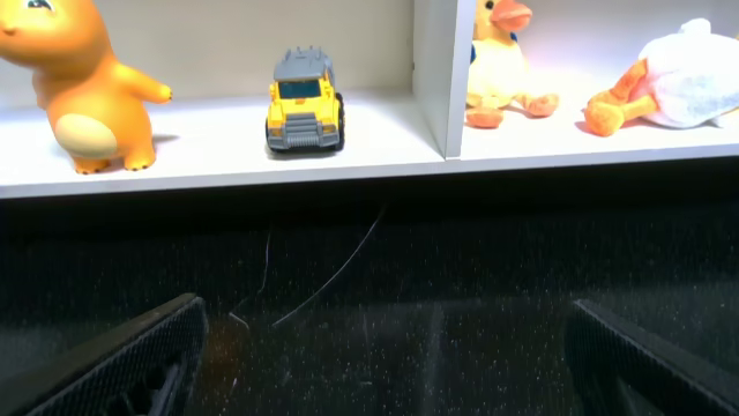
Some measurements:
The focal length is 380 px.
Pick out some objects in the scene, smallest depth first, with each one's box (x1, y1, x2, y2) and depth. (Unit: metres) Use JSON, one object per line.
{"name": "orange dinosaur figurine", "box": [0, 0, 172, 174], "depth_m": 0.272}
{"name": "yellow toy truck", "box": [266, 47, 344, 153], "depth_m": 0.282}
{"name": "white plush toy", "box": [585, 18, 739, 136], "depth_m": 0.292}
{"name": "yellow duck plush toy", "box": [465, 0, 559, 128], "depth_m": 0.356}

